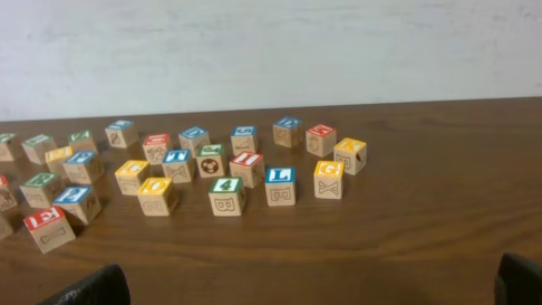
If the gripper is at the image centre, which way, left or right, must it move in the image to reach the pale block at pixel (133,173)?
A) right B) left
B
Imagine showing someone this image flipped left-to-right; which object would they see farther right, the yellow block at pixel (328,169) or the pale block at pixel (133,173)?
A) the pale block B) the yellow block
A
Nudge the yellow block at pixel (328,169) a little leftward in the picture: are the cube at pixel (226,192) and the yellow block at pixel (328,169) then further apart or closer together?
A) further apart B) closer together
B
